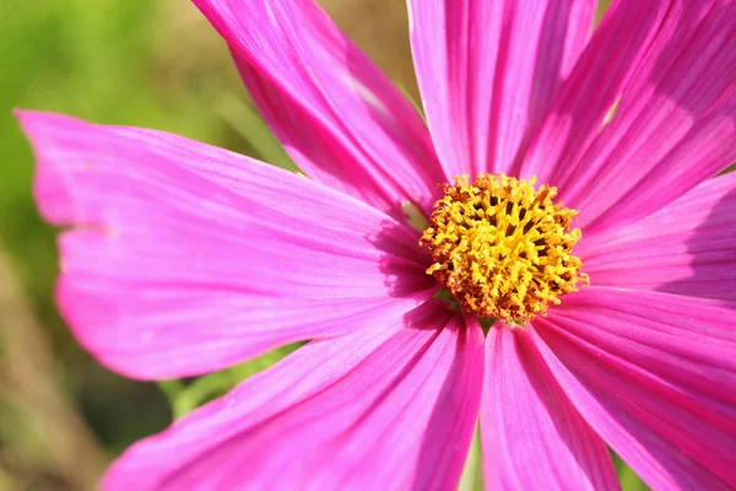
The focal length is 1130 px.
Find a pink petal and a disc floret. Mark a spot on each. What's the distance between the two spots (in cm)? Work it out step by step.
Pink petal: pixel (207, 252), depth: about 8.1 cm
Disc floret: pixel (503, 247), depth: about 9.9 cm
Difference across the image: about 2.3 cm
Depth difference = 9.9 - 8.1 = 1.8 cm
Total distance = sqrt(difference across the image^2 + depth difference^2) = sqrt(2.3^2 + 1.8^2) = 2.9 cm
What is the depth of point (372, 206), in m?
0.102
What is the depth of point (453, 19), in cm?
10.3
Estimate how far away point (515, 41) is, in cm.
10.4
